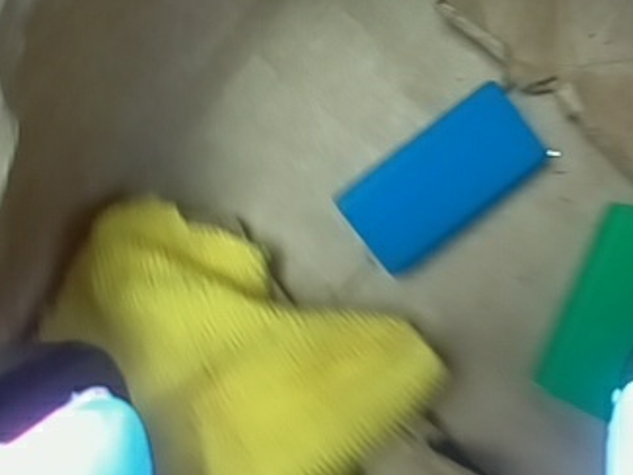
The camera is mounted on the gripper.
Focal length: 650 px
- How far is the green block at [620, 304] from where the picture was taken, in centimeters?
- Somewhere near 18.4 centimeters.
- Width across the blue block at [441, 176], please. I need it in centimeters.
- 3.1 centimeters
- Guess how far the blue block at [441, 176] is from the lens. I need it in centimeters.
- Depth: 19.2 centimeters.
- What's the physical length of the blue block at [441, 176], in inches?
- Roughly 2.4 inches at its longest.
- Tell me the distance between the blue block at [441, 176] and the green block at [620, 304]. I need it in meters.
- It's about 0.064 meters.
